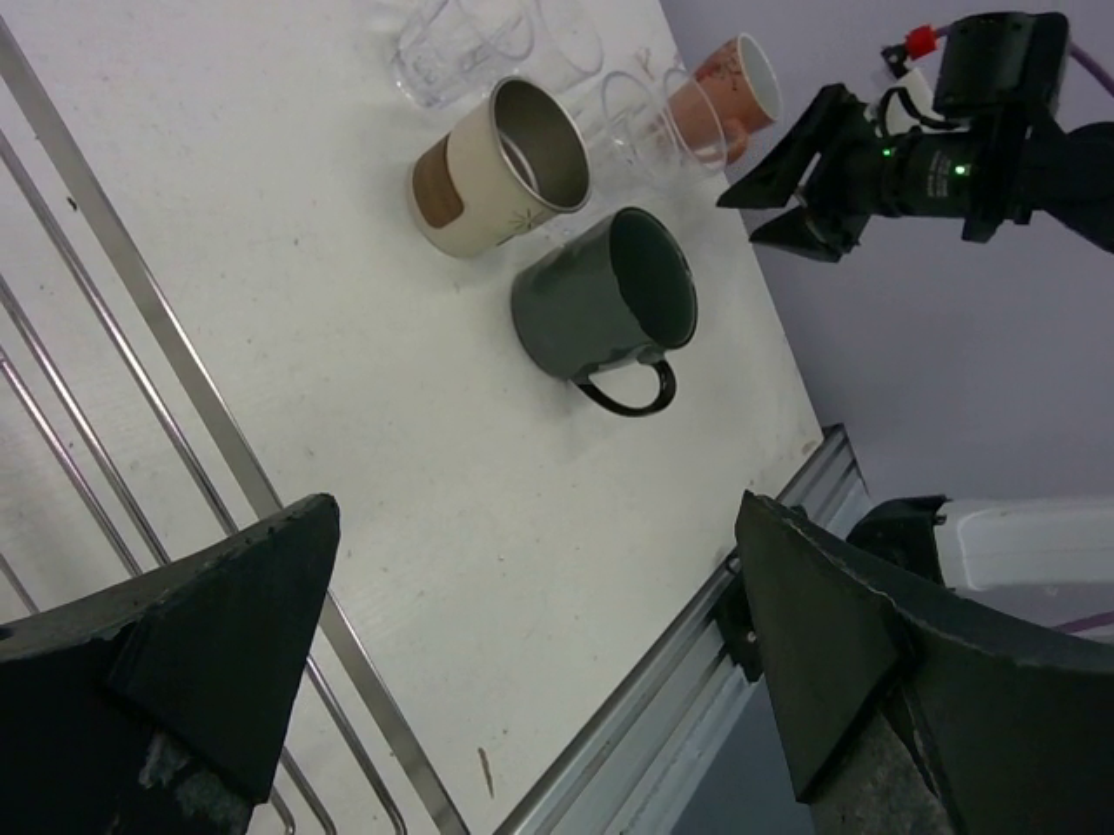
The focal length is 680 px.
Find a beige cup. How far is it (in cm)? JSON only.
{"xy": [509, 169], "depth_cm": 34.1}
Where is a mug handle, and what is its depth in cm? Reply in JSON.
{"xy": [667, 381], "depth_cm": 41.4}
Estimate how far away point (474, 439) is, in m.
0.390
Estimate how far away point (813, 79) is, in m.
0.728
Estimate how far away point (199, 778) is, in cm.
9.6
